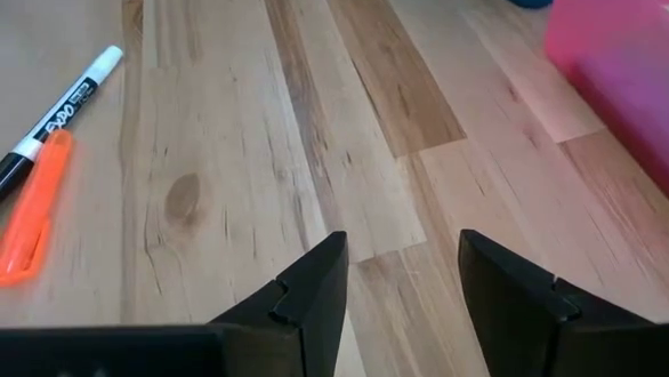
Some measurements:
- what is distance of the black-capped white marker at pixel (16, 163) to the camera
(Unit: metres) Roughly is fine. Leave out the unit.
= 0.19
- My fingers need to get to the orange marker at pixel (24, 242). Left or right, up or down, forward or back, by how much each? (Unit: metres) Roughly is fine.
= left 0.17, down 0.03, forward 0.05
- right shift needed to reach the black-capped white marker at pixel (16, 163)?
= no
